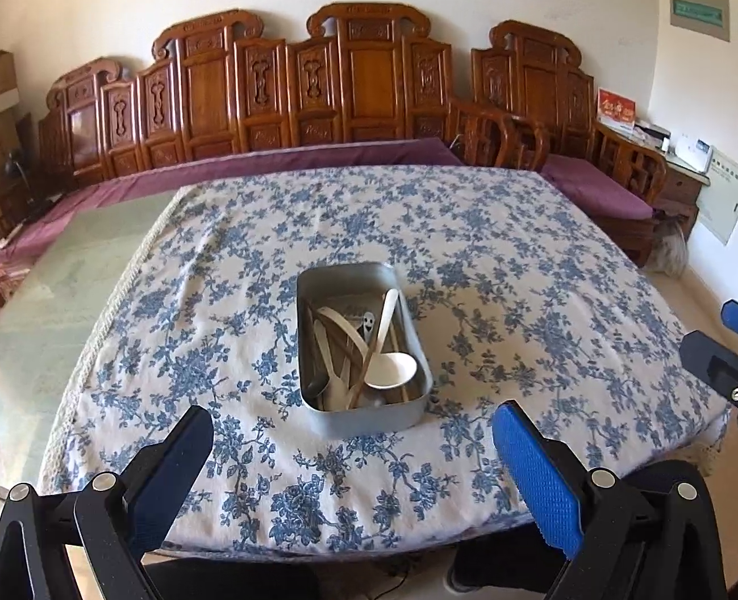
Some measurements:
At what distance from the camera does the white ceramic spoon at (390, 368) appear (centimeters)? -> 35.2 cm
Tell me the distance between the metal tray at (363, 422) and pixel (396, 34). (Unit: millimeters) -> 1498 mm
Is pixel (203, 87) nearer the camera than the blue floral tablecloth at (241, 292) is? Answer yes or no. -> No
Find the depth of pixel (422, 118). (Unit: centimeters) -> 135.5 cm
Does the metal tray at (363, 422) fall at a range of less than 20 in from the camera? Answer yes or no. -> Yes
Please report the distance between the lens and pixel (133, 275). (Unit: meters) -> 0.514 m
